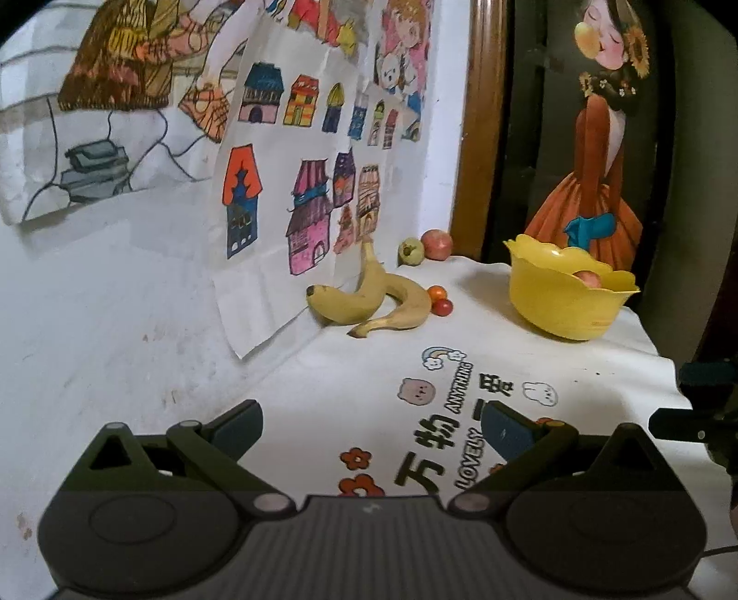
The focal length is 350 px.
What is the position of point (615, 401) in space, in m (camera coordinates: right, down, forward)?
(0.275, 0.092, 0.305)

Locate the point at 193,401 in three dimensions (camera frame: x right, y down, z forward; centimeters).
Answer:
(-13.2, 6.0, 22.3)

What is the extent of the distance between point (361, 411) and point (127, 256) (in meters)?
0.208

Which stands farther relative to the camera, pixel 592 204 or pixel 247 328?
pixel 592 204

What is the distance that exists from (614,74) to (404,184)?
943 millimetres

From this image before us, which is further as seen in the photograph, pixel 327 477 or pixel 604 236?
pixel 604 236

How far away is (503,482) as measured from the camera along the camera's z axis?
0.214 feet

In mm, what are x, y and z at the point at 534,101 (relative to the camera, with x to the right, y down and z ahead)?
(449, -600, 723)

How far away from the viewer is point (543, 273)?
37.3cm

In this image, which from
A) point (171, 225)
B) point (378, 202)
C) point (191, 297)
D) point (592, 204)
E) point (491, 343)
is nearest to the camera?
point (171, 225)

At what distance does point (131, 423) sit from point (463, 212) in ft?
2.269

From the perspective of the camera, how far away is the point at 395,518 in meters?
0.053

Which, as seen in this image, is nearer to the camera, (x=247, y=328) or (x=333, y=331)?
(x=247, y=328)

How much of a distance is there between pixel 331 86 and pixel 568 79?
0.894 m

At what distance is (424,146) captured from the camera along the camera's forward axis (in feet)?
2.042

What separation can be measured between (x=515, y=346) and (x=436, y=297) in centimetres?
12.7

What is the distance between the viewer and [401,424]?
10.43 inches

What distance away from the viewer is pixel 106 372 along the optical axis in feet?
0.490

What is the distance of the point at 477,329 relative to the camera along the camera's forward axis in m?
0.430

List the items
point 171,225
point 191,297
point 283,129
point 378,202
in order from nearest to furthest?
point 171,225 → point 191,297 → point 283,129 → point 378,202

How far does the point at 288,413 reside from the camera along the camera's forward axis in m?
0.262

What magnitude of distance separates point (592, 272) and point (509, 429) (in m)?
0.453

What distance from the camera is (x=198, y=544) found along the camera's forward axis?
0.041 meters
